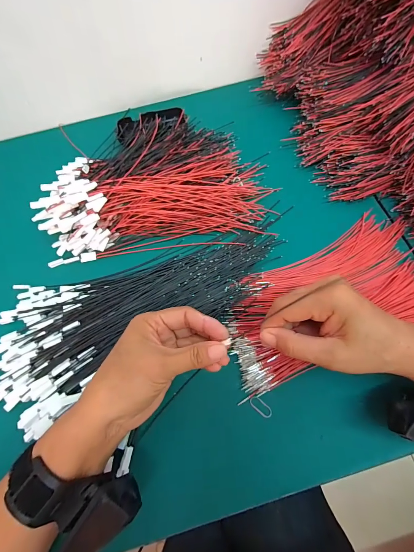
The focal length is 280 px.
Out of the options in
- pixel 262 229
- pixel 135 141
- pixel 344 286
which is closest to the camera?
pixel 344 286

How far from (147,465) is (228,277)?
20.7cm

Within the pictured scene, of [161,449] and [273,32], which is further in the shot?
[273,32]

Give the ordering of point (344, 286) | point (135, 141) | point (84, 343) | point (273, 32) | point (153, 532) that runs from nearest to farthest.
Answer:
point (344, 286) < point (153, 532) < point (84, 343) < point (135, 141) < point (273, 32)

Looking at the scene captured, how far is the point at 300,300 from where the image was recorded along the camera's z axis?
0.687 feet

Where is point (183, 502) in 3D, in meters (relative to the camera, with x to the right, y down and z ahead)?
(-0.021, 0.206, 0.251)

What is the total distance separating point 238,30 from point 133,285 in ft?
1.500

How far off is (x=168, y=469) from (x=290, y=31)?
0.616 meters

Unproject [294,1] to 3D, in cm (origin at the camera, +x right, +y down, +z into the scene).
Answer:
(13.9, -43.2, 44.5)

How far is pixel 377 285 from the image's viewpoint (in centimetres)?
31.3

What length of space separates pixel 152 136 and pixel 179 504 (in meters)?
0.451

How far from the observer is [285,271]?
337 millimetres

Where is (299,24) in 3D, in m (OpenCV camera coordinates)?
(0.145, -0.388, 0.435)

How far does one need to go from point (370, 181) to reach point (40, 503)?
463mm

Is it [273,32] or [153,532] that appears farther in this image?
[273,32]

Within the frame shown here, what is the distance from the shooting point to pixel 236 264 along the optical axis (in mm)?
337

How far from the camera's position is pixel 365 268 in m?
0.326

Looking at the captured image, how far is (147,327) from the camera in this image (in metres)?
0.244

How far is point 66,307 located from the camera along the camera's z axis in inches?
13.26

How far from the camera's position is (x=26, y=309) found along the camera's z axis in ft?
1.149

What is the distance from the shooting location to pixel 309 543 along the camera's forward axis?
331 mm

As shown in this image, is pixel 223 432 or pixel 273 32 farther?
pixel 273 32
